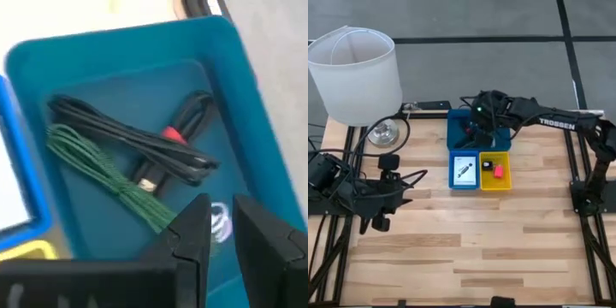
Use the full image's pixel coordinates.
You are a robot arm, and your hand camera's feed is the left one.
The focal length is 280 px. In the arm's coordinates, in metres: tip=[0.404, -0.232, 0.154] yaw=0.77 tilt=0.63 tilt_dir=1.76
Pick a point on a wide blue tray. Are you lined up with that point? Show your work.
Wide blue tray: at (258, 136)
Where the gripper would land if lowered straight down: (145, 201)
Error right in the image ≈ 0.104 m
Error up in the image ≈ 0.062 m
Image right, in the arm's axes = (cos(yaw), sin(yaw)) = (cos(0.77), sin(0.77)) = (0.718, 0.696)
Image up, in the arm's axes = (-sin(yaw), cos(yaw)) = (-0.696, 0.718)
Move = error right * image right + error up * image up = 0.104 * (0.718, 0.696) + 0.062 * (-0.696, 0.718) = (0.032, 0.117) m
Goal = tip + move = (0.404, -0.232) + (0.032, 0.117) = (0.436, -0.115) m
Length of the move = sqrt(0.032^2 + 0.117^2) = 0.121 m
Lined up (within 0.02 m)? 0.121 >= 0.02, so no
